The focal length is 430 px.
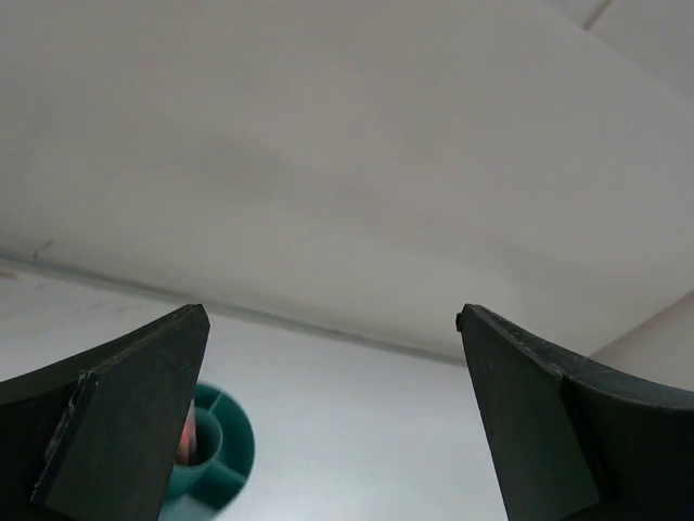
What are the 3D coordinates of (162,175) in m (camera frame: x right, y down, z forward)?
(-0.230, -0.111, 0.516)

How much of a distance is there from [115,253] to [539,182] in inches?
23.54

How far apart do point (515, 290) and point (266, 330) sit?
16.85 inches

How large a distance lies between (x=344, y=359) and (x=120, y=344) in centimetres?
64.6

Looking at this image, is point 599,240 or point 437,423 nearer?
point 599,240

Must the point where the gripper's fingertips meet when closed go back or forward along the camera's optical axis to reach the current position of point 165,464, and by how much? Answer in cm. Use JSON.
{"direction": "back", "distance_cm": 3.4}

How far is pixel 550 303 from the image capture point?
0.77 metres

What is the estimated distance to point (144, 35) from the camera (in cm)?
39.8

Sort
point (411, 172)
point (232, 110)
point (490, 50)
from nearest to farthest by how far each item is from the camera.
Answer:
1. point (490, 50)
2. point (232, 110)
3. point (411, 172)

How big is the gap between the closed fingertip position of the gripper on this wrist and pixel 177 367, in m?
0.05

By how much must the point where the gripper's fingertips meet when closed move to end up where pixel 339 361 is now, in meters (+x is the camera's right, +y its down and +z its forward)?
(-0.012, 0.146, 0.573)

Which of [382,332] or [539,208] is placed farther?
[382,332]

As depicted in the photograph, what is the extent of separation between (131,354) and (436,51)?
0.43 m

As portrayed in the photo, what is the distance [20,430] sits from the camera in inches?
2.56

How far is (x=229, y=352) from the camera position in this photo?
0.64 meters

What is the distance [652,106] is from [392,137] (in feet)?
1.00

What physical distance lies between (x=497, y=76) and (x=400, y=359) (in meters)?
0.51

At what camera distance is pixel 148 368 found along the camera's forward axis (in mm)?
105

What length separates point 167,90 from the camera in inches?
17.28

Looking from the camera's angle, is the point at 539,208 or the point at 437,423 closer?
the point at 539,208

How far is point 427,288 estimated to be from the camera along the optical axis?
70.8cm

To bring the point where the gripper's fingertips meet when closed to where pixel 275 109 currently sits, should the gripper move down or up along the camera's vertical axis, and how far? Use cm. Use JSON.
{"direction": "up", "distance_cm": 18.8}

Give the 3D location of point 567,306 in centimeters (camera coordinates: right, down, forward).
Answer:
(40.0, 7.3, 77.6)

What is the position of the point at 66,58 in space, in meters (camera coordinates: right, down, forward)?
(-0.277, -0.203, 0.410)

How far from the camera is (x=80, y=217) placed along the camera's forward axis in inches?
21.86

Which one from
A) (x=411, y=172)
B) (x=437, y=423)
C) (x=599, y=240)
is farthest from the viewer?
(x=437, y=423)

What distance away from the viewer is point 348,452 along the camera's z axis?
2.046 feet
